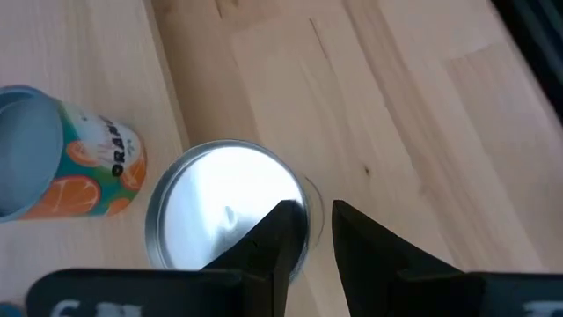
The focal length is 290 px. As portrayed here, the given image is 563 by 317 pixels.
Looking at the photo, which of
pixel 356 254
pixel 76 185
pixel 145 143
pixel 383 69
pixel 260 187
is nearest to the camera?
pixel 356 254

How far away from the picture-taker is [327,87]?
0.211 meters

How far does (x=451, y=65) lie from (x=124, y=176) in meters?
0.224

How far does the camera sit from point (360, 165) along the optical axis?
0.198 m

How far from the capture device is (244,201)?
0.369ft

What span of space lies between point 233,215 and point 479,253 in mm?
161

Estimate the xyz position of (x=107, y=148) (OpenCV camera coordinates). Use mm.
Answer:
(-93, -7, 149)

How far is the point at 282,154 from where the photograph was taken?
209 millimetres

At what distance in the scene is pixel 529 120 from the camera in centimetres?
18.4

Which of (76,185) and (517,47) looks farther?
(517,47)

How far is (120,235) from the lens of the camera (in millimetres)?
175

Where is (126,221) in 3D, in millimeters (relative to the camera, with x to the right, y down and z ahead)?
(-98, 37, 175)

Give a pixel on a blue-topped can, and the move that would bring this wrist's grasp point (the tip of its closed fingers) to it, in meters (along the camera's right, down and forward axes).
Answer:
[53, 167], offset (-0.112, -0.016, 0.015)

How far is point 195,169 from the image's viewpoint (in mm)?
117

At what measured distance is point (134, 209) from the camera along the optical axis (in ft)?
0.576

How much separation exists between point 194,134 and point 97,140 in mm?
86

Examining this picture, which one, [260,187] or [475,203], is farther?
[475,203]

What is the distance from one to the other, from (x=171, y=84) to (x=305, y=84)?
95mm
